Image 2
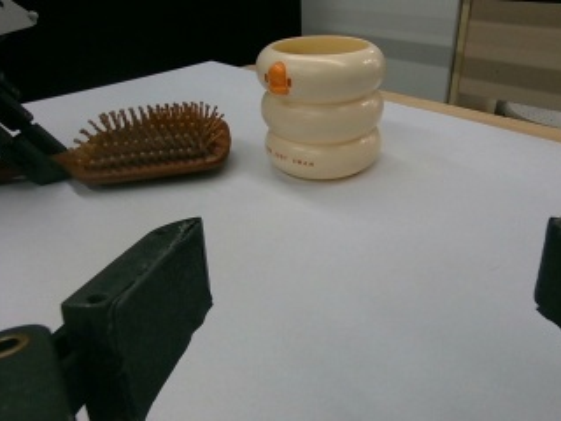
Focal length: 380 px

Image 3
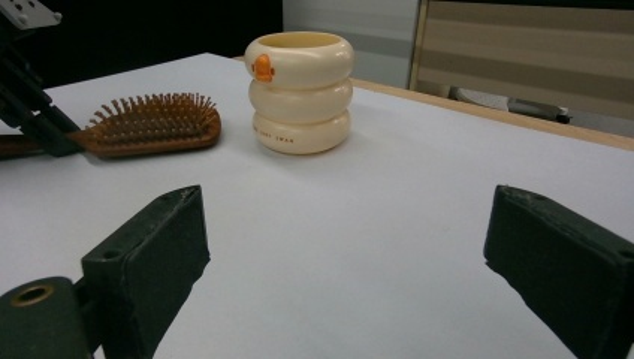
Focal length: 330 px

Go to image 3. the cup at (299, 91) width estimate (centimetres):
9.8
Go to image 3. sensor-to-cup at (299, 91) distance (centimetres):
28.5
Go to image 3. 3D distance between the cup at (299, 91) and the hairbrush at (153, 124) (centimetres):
15.6
